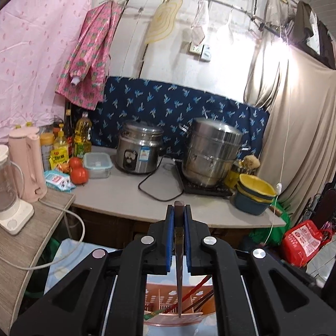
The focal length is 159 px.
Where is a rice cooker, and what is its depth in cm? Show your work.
Position in the image: (138, 152)
Edges: (118, 144), (159, 151)
Size in pixels = sqrt((159 - 118)^2 + (151 - 144)^2) = 42 px
True size ≈ 22.0 cm
Depth = focal length * true size / size in pixels = 159 * 22.0 / 42 = 83.3 cm
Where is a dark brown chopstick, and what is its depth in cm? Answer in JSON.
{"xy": [179, 261], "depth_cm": 11.3}
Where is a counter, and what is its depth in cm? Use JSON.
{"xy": [132, 196], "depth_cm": 65.7}
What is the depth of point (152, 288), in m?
0.24
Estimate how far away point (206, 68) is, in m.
0.98
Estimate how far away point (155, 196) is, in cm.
69.6
